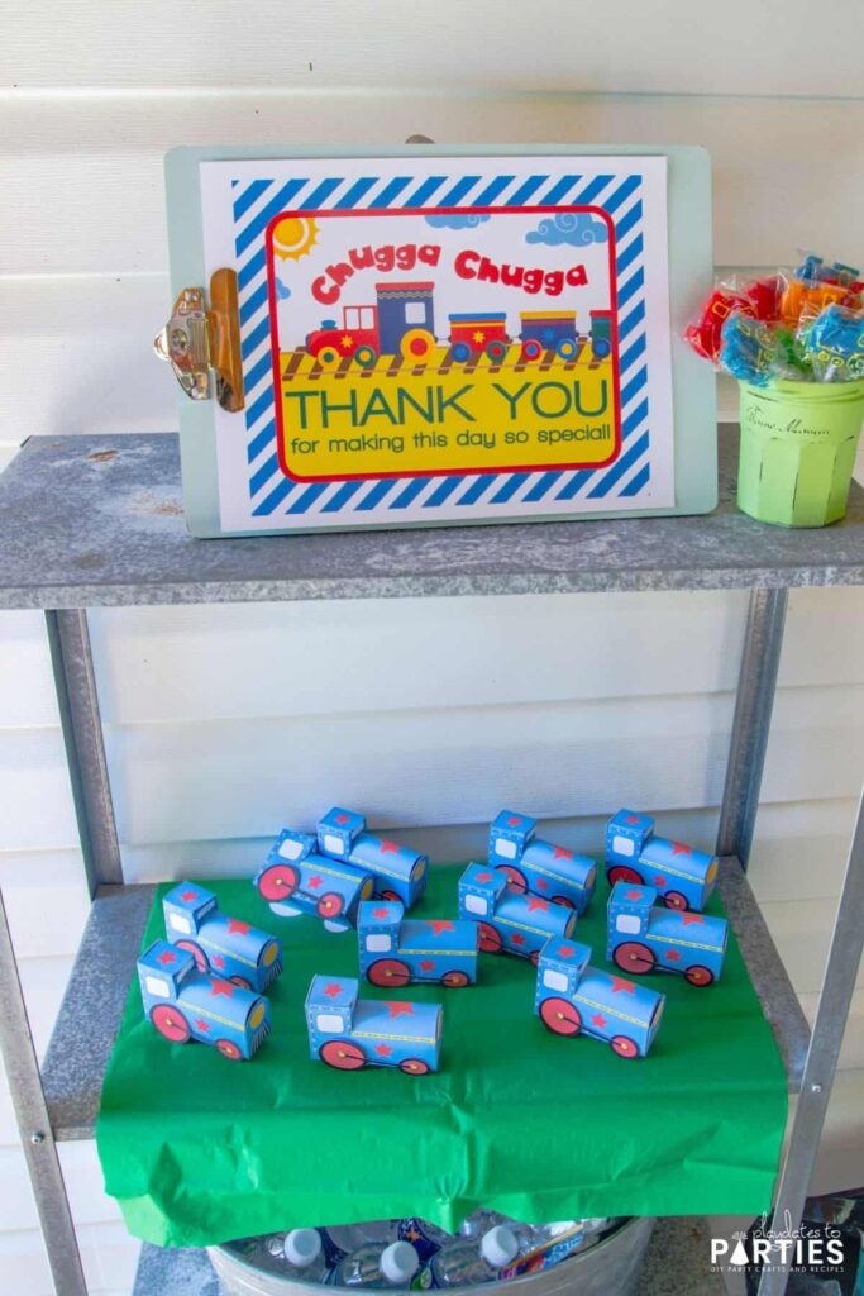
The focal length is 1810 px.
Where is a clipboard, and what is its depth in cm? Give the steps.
Pixel: (437, 336)
Endpoints: (157, 339), (682, 328)
Size in pixels = √((682 - 157)² + (339 - 328)²) = 525 px
Real size ≈ 30.6 cm
Distance = focal length · real size / size in pixels = 1810 · 30.6 / 525 = 105.5 cm
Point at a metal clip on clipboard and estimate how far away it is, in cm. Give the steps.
Pixel: (206, 342)
Endpoints: (209, 398), (213, 275)
Size in pixels = √((213 - 209)² + (398 - 275)²) = 123 px
Real size ≈ 7.0 cm
Distance = focal length · real size / size in pixels = 1810 · 7.0 / 123 = 103.0 cm
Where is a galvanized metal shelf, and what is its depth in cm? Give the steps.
Pixel: (124, 940)
Endpoints: (57, 1019), (783, 967)
Size in pixels = √((783 - 57)² + (1019 - 967)²) = 728 px
Real size ≈ 51.9 cm
Distance = focal length · real size / size in pixels = 1810 · 51.9 / 728 = 129.0 cm
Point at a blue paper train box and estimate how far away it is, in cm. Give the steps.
Pixel: (371, 1029)
Endpoints: (306, 1011), (439, 1047)
Size in pixels = √((439 - 306)² + (1047 - 1011)²) = 138 px
Real size ≈ 9.2 cm
Distance = focal length · real size / size in pixels = 1810 · 9.2 / 138 = 120.7 cm
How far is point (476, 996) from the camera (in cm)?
128.2
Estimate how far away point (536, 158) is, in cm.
105.3
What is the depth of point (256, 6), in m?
1.15
